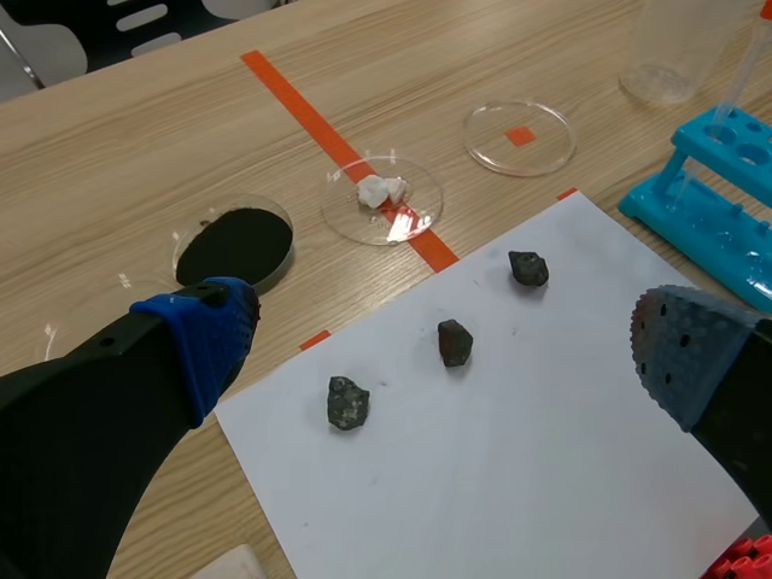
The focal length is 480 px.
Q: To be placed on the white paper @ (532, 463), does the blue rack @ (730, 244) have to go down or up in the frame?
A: down
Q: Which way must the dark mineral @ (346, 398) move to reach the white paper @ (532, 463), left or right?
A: right
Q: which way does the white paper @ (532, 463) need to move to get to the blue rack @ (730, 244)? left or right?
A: right
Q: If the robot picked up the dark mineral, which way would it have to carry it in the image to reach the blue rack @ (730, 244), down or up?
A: up
